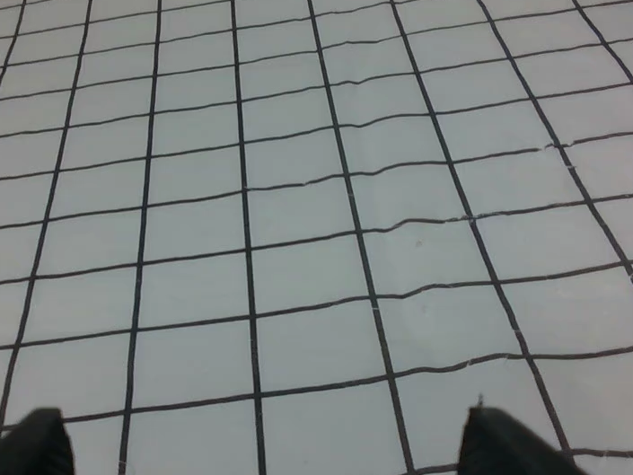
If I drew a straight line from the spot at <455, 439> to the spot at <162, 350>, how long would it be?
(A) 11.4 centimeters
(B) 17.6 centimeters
A
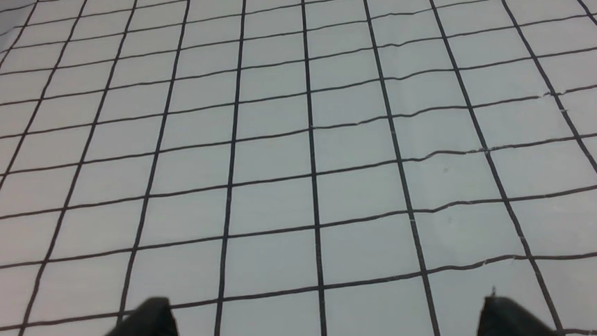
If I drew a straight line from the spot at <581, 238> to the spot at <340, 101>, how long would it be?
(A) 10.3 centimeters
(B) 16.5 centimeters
B
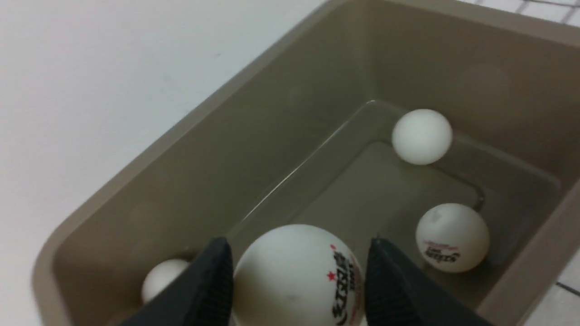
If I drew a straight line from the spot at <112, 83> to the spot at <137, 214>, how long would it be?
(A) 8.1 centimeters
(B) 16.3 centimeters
A
